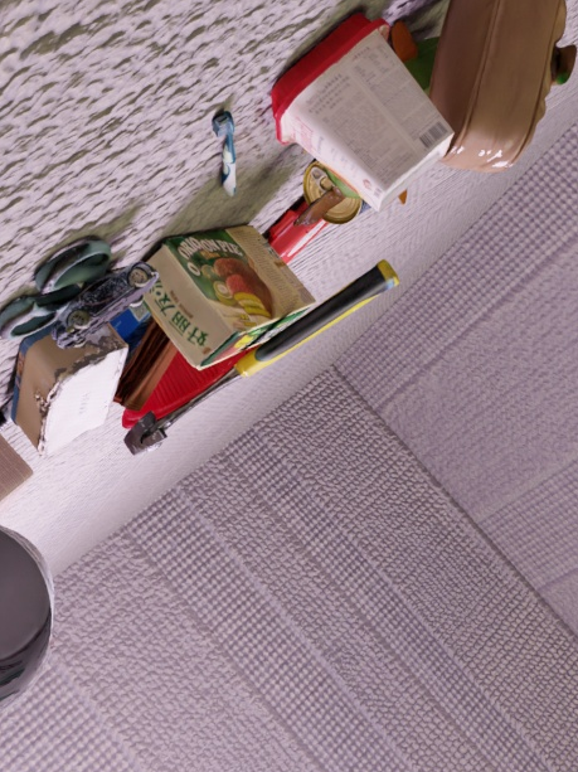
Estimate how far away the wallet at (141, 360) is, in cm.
120.1
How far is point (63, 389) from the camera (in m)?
1.065
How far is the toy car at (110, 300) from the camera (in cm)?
95.4
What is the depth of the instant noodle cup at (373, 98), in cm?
94.8
